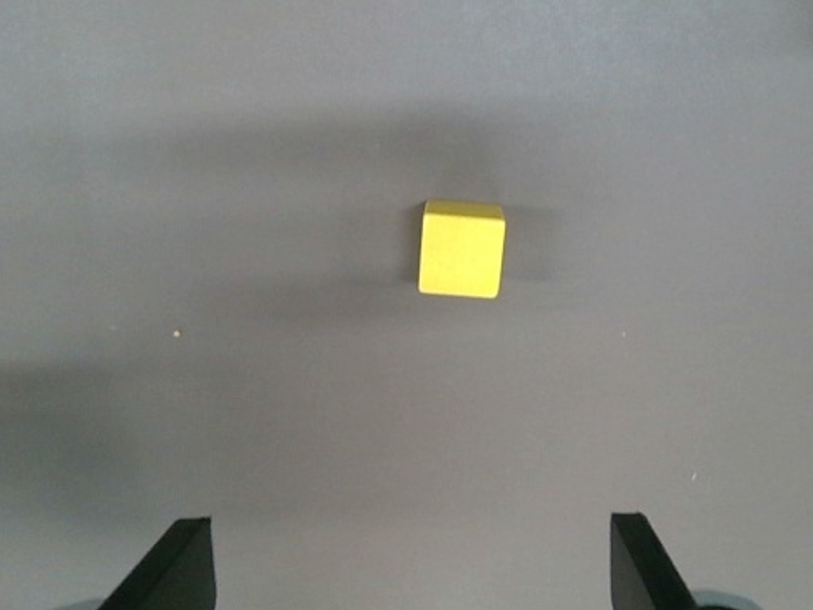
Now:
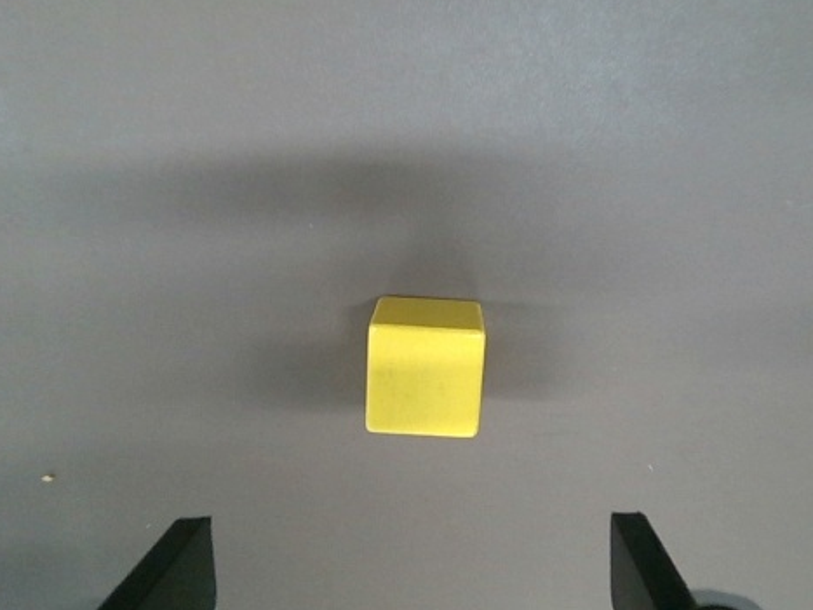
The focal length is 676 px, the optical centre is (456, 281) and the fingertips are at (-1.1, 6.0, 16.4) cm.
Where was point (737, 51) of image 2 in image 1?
[695, 21]
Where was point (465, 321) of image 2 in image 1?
[491, 214]
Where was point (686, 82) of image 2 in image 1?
[657, 44]
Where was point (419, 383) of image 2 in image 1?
[457, 257]
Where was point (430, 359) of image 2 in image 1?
[466, 240]
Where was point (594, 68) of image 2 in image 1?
[589, 33]
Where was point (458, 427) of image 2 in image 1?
[485, 290]
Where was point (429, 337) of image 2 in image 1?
[465, 224]
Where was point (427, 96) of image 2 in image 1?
[466, 51]
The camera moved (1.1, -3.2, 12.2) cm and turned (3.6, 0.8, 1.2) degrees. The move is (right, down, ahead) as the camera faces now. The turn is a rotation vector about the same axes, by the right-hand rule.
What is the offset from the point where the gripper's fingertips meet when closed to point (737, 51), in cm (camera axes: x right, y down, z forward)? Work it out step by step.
In image 1: (695, 21)
Lens distortion: small
Without the rotation = (695, 21) rotated by (-3.6, -0.8, -1.2) degrees = (674, 65)
Shift in x = 674 − 737 = -63 px
Pixels from centre = 674 − 456 = 218 px
Depth = (focal length × move right − pixels from centre × move ahead) ÷ shift = (676 × 1.1 − 218 × 12.2) ÷ (-63) = (743.6 − 2659.6) ÷ (-63) = -1916 ÷ (-63) = 30.4 cm
Right of the camera ≈ 12.8 cm
Down from the camera ≈ -10.5 cm
From the fingertips = (right, down, depth) − fingertips = (12.8, -10.5, 30.4) − (-1.1, 6.0, 16.4) = (13.9, -16.5, 14.0) cm
Between the fingers? no
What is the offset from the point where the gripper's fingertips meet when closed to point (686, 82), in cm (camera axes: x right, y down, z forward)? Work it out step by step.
In image 1: (657, 44)
Lens distortion: small
Without the rotation = (657, 44) rotated by (-3.6, -0.8, -1.2) degrees = (638, 88)
Shift in x = 638 − 686 = -48 px
Pixels from centre = 638 − 456 = 182 px
Depth = (focal length × move right − pixels from centre × move ahead) ÷ shift = (676 × 1.1 − 182 × 12.2) ÷ (-48) = (743.6 − 2220.4) ÷ (-48) = -1476.8 ÷ (-48) = 30.8 cm
Right of the camera = (x − centre x) × depth ÷ focal length = (686 − 456) × 30.8 ÷ 676 = 10.5 cm
Down from the camera = (y − centre y) × depth ÷ focal length = (82 − 281) × 30.8 ÷ 676 = -9.1 cm
From the fingertips = (right, down, depth) − fingertips = (10.5, -9.1, 30.8) − (-1.1, 6.0, 16.4) = (11.6, -15.1, 14.4) cm
Between the fingers? no
